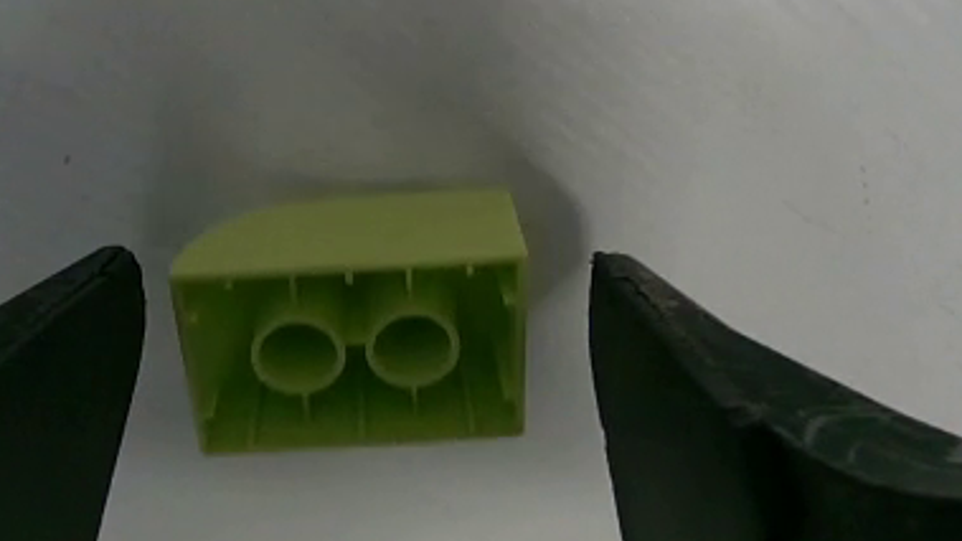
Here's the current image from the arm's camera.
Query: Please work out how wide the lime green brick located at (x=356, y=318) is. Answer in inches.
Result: Maybe 1.8 inches.
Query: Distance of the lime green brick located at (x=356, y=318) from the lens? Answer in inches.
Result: Roughly 5.5 inches.
